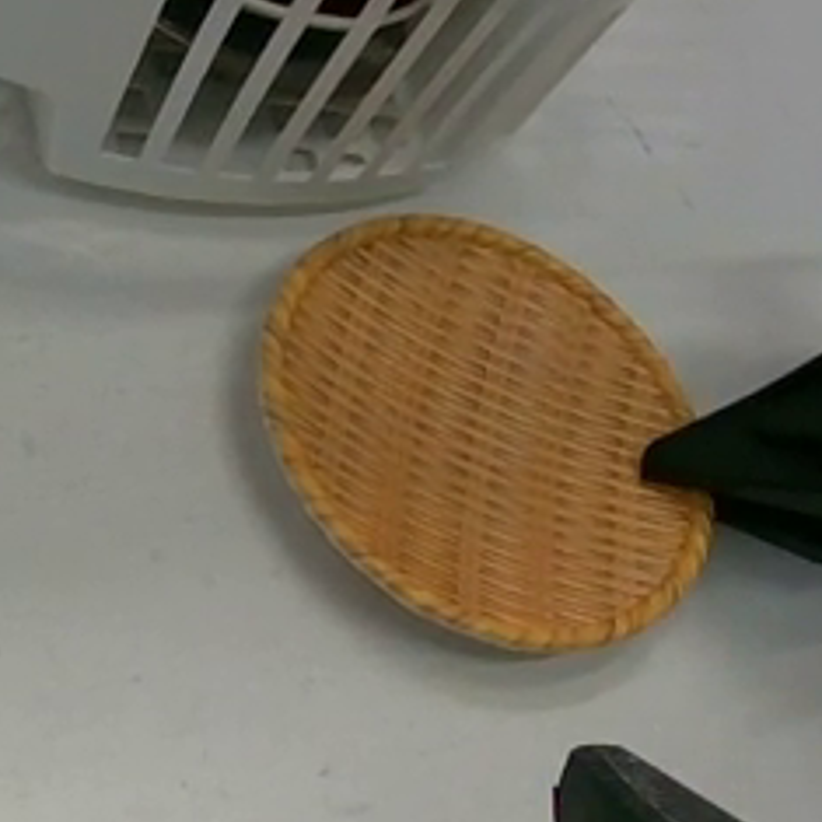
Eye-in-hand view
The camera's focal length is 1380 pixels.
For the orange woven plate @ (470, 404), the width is 17 cm.
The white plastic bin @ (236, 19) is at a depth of 42 cm.
